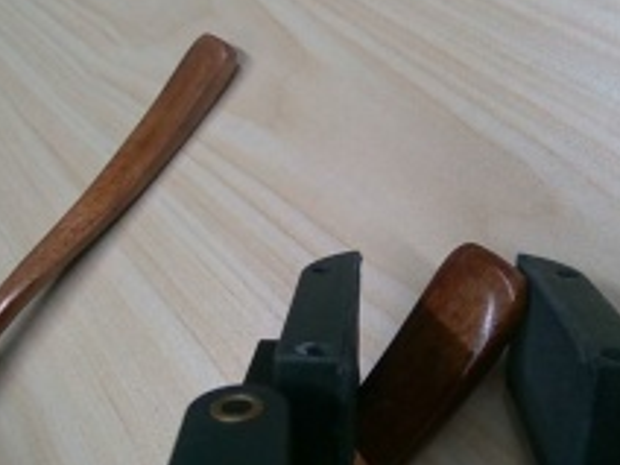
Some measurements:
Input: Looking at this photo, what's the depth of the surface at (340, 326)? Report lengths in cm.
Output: I'd estimate 7.6 centimetres.
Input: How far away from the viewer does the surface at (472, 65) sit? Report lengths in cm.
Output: Somewhere near 13.8 centimetres.
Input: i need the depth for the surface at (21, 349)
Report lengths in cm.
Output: The surface at (21, 349) sits about 17.4 centimetres away.
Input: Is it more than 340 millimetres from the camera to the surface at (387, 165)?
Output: no
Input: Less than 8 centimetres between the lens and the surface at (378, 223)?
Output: no
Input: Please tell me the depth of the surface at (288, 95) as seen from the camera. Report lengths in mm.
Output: Roughly 163 millimetres.
